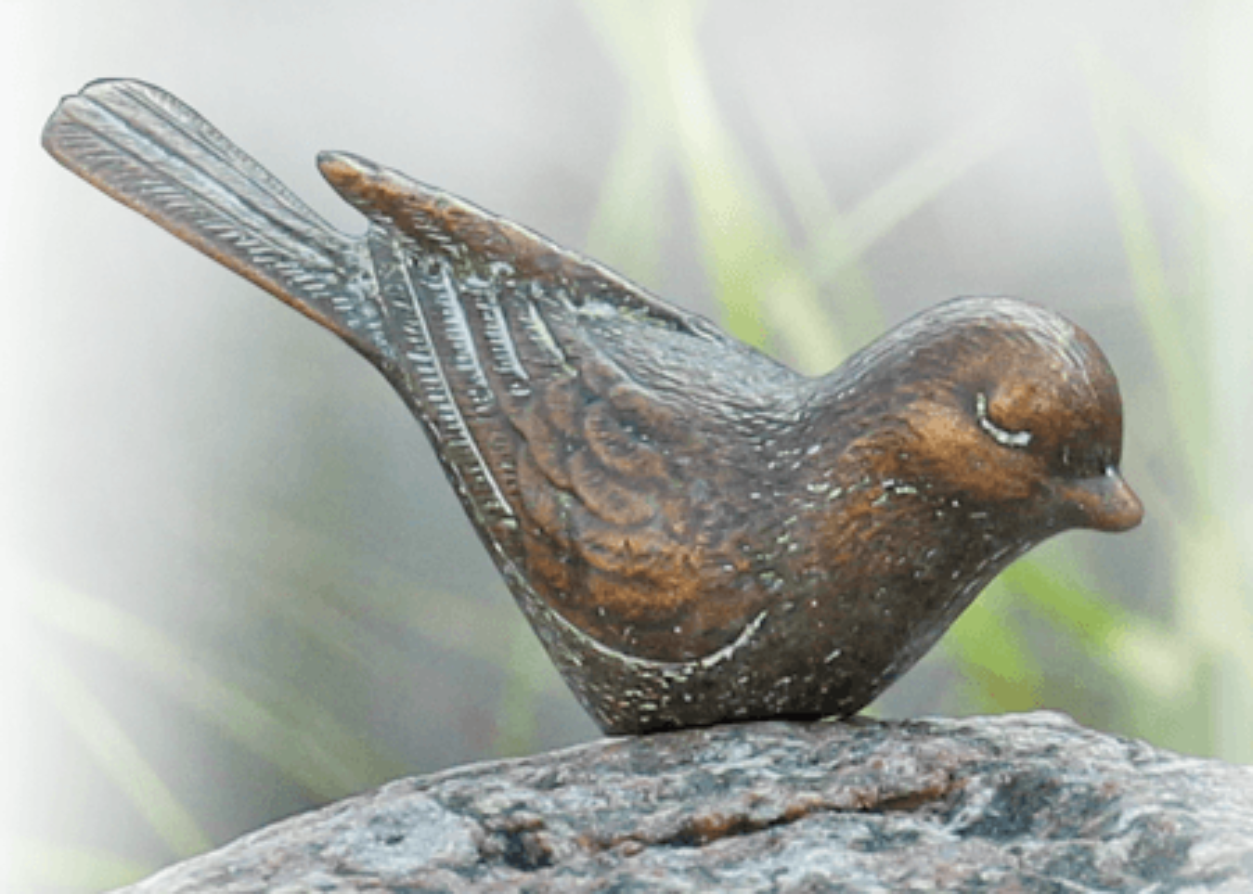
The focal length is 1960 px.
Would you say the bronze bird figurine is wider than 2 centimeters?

Yep

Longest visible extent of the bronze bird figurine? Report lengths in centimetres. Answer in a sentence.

Measured along its longest side, the bronze bird figurine is about 12.6 centimeters.

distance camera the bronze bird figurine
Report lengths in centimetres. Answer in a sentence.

The distance from the camera to the bronze bird figurine comes out to 21.6 centimeters.

